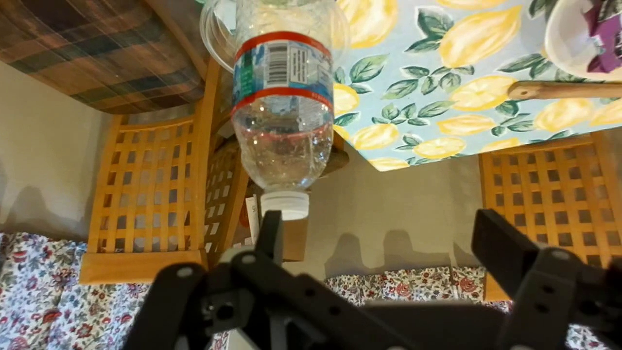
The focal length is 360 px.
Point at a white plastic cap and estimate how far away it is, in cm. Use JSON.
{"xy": [285, 201], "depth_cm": 20.1}
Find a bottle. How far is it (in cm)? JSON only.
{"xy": [282, 113], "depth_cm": 20.2}
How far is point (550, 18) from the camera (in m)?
0.31
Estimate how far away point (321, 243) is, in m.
1.61
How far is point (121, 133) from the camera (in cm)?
110.7
